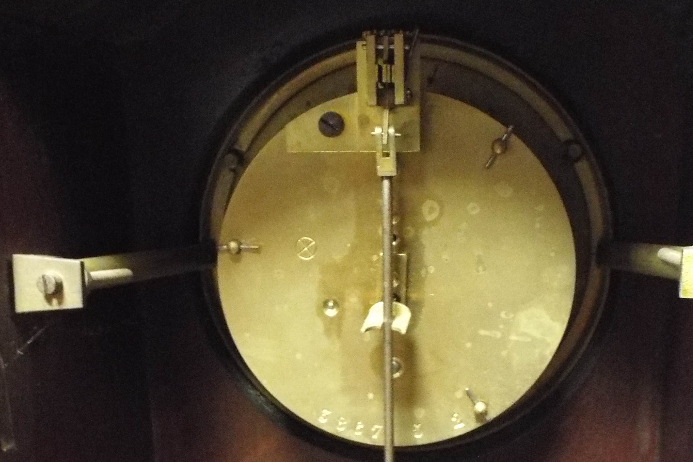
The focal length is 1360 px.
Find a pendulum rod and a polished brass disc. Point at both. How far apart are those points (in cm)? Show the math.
Pendulum rod: at (387, 414), depth: about 33.5 cm
Polished brass disc: at (448, 255), depth: about 34.7 cm
Difference in the image plane: about 4.3 cm
Depth difference = 34.7 - 33.5 = 1.2 cm
Total distance = sqrt(difference in the image plane^2 + depth difference^2) = sqrt(4.3^2 + 1.2^2) = 4.5 cm
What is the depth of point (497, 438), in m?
0.373
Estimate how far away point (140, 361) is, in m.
0.377
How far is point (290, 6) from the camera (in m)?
0.352
